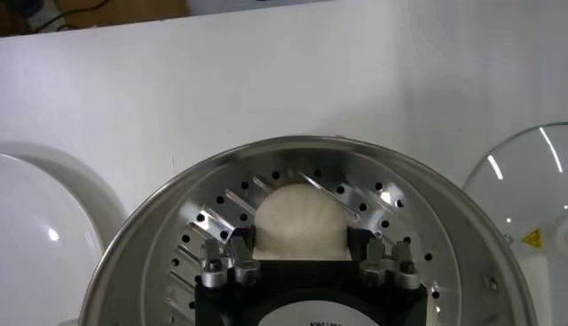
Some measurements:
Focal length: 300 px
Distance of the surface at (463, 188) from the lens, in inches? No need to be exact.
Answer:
about 16 in
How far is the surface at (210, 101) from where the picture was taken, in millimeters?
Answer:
about 391 mm
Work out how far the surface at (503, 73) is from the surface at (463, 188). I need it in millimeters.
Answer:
about 168 mm
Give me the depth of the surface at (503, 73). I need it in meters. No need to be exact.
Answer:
about 0.40 m
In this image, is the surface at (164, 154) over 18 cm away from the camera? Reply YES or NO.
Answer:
YES
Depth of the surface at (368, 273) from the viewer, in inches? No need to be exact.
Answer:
about 6 in
